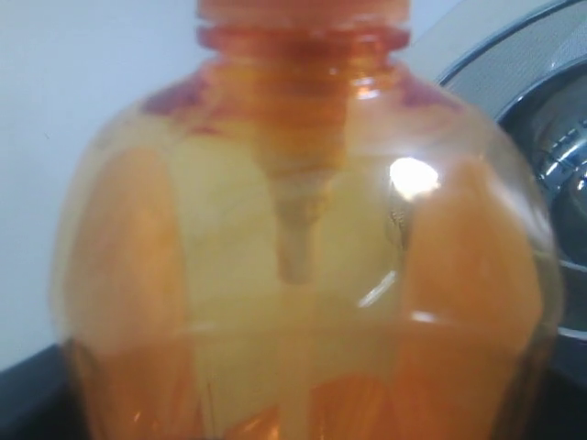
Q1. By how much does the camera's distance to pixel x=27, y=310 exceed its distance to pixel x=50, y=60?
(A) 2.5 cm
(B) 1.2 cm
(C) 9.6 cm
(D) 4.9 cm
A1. (C) 9.6 cm

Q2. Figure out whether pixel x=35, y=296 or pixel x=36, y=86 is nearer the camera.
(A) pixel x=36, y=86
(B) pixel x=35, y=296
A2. (A) pixel x=36, y=86

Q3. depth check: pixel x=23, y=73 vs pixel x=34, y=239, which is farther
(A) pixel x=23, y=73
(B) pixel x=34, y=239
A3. (B) pixel x=34, y=239

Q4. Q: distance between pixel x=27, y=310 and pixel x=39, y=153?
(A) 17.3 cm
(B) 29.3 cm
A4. (A) 17.3 cm

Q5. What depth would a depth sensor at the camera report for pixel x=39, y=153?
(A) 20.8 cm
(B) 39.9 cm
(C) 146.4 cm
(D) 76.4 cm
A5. (B) 39.9 cm

